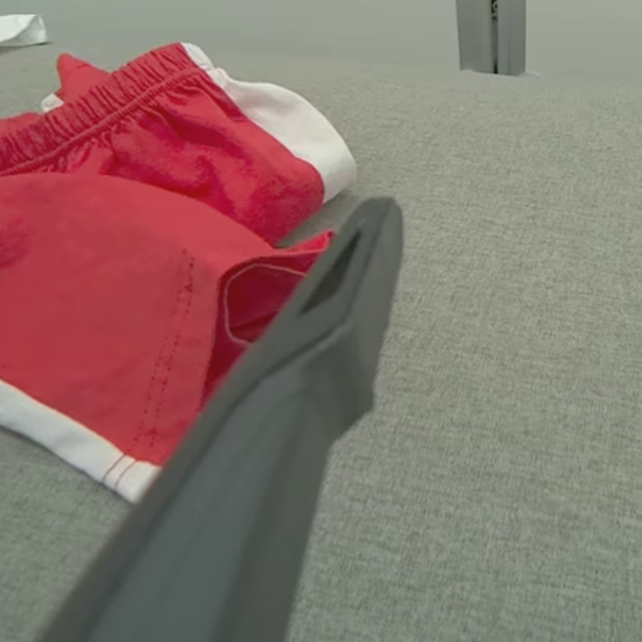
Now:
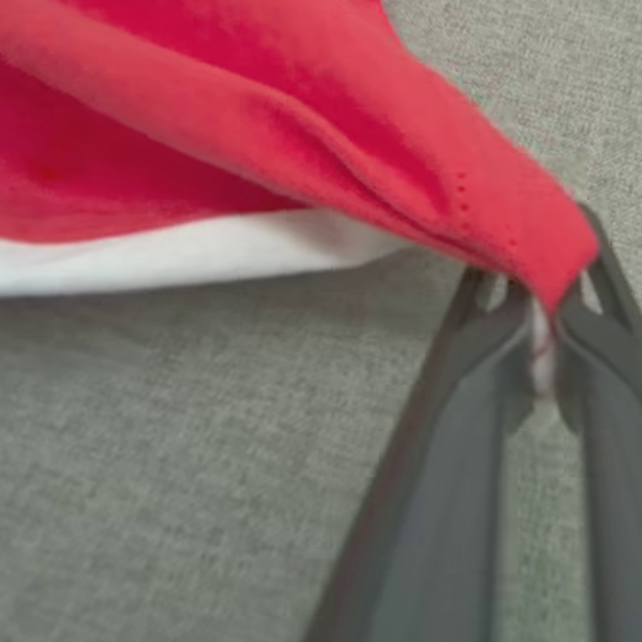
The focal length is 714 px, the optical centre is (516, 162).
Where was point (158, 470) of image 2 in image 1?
[419, 625]
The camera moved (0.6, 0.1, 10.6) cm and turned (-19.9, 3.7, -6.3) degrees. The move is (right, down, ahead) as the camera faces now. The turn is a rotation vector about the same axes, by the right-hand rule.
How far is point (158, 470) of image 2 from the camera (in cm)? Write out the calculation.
Match in image 1: (419, 625)
Lens distortion: small
With the camera's turn undone = (419, 625) rotated by (19.9, -3.7, 6.3) degrees = (356, 318)
Parallax in x = 356 − 158 = 198 px
Pixels from centre = 356 − 516 = -160 px
Depth = (focal length × move right − pixels from centre × move ahead) / parallax = (714 × 0.6 − (-160) × 10.6) / 198 = (428.4 − (-1696)) / 198 = 2124.4 / 198 = 10.7 cm
